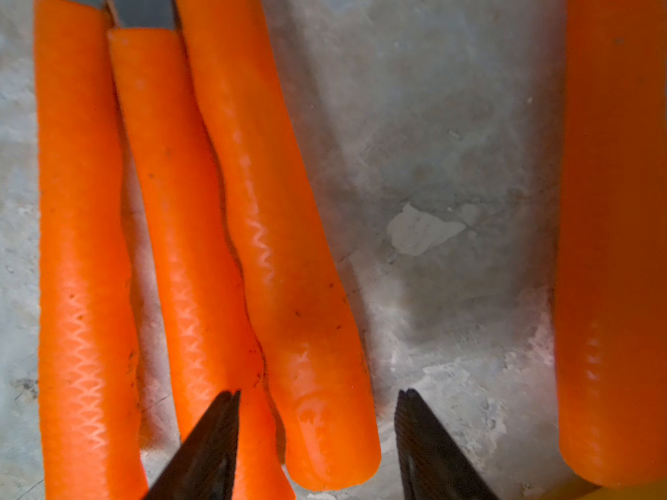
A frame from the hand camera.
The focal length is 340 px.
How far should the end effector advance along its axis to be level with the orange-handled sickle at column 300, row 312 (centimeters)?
around 0.6 centimeters

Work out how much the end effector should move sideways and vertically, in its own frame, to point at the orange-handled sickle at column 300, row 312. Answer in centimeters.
left: 0.3 centimeters, up: 2.8 centimeters

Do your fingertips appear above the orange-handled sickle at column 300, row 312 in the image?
no

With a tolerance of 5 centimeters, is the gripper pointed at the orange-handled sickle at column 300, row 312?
yes

